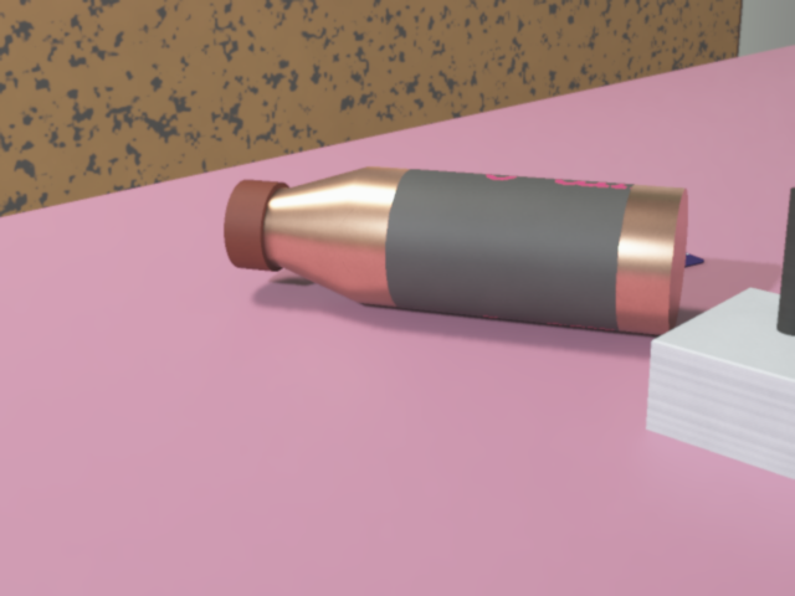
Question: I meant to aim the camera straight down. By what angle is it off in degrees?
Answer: around 70 deg

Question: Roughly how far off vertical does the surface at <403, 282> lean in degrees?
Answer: around 19 deg

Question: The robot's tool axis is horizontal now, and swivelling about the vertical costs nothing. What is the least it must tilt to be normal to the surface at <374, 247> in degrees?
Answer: around 9 deg

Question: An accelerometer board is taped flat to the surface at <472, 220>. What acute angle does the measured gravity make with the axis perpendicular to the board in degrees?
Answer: around 53 deg

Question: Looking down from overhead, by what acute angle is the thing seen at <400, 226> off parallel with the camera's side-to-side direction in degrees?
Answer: around 19 deg

